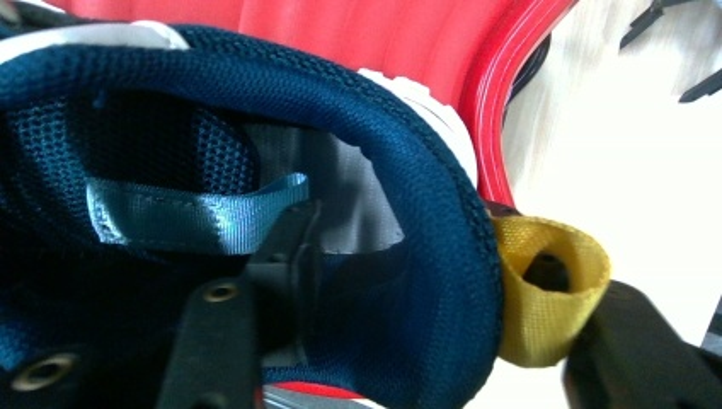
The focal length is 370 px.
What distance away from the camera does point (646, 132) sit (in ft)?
1.309

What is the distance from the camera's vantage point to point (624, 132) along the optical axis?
405 mm

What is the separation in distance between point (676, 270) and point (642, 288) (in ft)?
0.128

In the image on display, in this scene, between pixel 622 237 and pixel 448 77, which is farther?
pixel 622 237

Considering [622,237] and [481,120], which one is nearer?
[481,120]

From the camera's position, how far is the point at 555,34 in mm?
412

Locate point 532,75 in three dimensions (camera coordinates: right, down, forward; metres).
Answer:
(0.157, -0.118, 0.338)

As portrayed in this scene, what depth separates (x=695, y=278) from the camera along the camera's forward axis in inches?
15.90

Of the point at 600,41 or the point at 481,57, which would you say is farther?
the point at 600,41

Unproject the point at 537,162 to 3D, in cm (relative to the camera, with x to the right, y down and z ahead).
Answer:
(20.7, -5.0, 43.5)

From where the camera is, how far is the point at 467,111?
0.505 ft

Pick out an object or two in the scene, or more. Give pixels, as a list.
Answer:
- navy collar (460,256)

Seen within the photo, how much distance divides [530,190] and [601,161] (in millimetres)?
81

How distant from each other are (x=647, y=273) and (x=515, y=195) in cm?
16.9

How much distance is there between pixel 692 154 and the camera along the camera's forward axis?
389mm

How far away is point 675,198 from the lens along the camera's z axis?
1.309ft

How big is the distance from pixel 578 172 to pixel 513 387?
284mm

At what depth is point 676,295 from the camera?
411 mm
